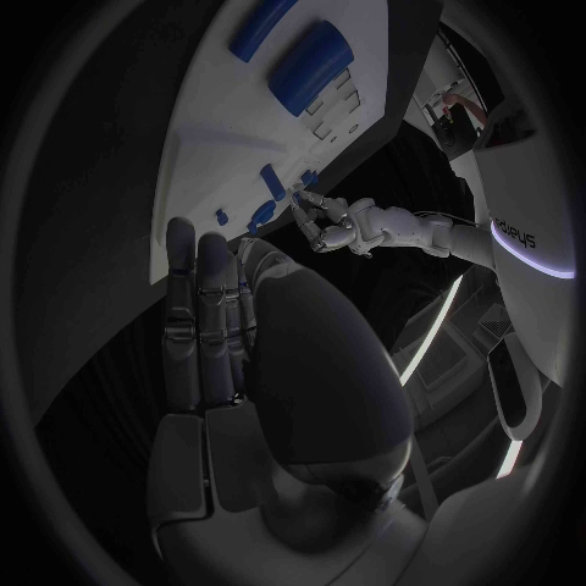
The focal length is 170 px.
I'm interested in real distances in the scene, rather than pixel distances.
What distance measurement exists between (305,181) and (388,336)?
139.6cm

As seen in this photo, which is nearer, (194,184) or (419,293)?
(194,184)

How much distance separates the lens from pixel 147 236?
5.46 inches

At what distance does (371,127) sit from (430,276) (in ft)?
4.757

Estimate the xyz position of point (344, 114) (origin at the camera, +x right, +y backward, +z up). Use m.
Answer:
(0.072, -0.155, 0.181)

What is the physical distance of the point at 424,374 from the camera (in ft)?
6.412

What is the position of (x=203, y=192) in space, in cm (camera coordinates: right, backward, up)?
(-8.1, -13.4, 7.7)

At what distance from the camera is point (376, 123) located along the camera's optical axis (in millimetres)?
285

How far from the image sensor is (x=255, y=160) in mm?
153

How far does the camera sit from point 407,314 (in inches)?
49.88

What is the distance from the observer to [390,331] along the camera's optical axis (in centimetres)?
127.6

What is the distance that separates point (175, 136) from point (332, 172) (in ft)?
1.699

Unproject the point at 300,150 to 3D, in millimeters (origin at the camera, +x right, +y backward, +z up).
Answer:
(19, -216, 173)

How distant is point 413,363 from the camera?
1422 millimetres

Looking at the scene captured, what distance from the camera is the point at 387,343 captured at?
1.301 m

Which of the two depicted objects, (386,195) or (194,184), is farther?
(386,195)

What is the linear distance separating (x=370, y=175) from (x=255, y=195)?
1.304 meters

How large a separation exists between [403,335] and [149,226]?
10.845 feet

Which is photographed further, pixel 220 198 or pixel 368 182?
pixel 368 182

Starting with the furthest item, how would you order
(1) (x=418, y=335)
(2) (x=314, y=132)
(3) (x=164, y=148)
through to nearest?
(1) (x=418, y=335)
(2) (x=314, y=132)
(3) (x=164, y=148)

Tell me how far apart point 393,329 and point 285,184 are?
1.432 m

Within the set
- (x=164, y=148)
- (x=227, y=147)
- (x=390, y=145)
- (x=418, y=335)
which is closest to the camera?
(x=164, y=148)

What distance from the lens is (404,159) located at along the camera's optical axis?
1065 mm
